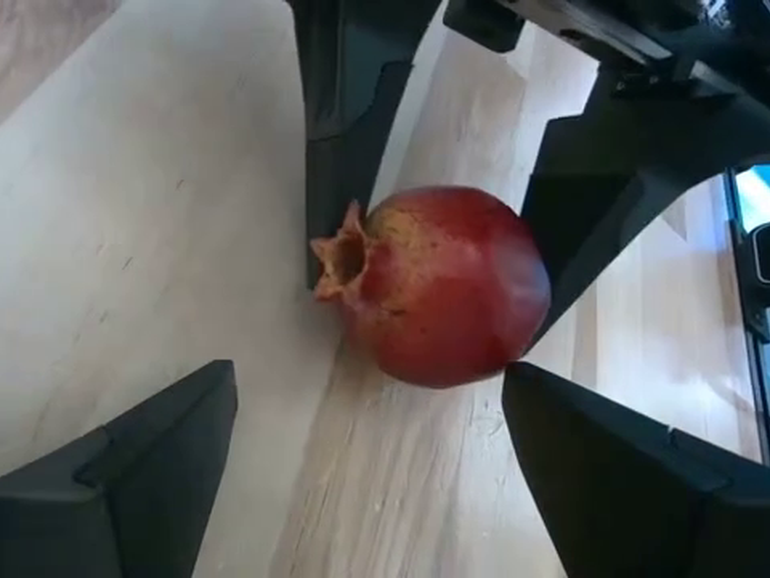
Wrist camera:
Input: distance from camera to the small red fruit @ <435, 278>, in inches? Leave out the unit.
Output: 4.2
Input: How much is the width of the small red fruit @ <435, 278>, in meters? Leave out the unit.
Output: 0.045
